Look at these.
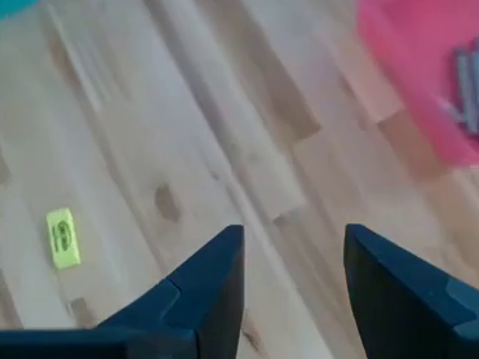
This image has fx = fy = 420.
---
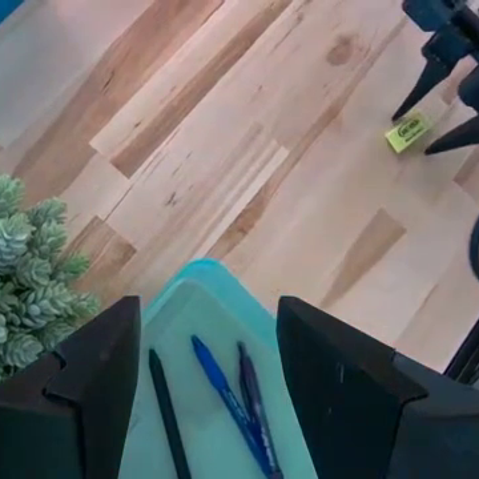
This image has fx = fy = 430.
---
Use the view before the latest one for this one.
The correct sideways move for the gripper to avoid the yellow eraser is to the right.
